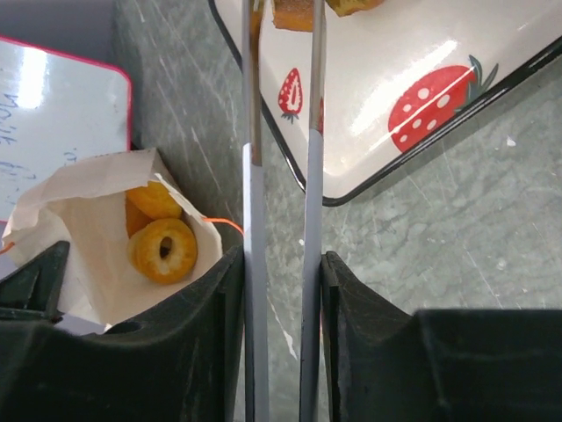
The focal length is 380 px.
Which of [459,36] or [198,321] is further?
[459,36]

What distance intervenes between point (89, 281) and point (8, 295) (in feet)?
0.256

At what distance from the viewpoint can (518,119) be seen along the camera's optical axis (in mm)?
195

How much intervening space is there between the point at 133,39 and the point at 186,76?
0.579 ft

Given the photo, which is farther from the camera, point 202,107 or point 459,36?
point 202,107

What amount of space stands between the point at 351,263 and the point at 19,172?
0.673 m

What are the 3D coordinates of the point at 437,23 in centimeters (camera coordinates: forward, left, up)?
(21.3, -9.0, 10.8)

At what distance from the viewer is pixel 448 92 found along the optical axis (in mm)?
218

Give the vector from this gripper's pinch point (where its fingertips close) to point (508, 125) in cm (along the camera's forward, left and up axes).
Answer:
(5.1, -12.2, 6.5)

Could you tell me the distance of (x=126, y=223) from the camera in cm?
58.7

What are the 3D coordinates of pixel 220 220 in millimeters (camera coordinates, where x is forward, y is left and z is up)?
(500, 77, -12)

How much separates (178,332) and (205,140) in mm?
446

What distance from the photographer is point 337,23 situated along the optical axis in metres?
0.271

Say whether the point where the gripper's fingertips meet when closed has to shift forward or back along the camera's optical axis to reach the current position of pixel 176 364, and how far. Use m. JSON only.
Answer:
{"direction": "back", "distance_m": 0.086}

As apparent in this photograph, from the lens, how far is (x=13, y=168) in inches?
27.90

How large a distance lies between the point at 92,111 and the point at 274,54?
41.4cm

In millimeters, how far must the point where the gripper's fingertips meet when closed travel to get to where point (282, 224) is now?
256

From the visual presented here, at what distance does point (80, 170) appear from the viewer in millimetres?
461

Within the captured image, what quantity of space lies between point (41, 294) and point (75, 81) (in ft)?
1.086

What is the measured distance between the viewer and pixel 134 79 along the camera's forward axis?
0.635 m

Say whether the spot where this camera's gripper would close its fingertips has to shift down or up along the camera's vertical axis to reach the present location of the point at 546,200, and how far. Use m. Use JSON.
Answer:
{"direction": "up", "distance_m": 0.024}

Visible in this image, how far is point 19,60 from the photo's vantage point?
56.3cm

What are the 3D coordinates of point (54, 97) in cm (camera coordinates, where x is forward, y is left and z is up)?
(60.6, 35.1, 17.7)

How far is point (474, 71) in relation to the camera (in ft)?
0.665

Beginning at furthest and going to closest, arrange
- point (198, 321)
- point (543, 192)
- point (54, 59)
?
point (54, 59), point (543, 192), point (198, 321)

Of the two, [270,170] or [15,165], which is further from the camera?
[15,165]

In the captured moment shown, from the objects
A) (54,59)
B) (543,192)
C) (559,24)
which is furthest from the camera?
(54,59)
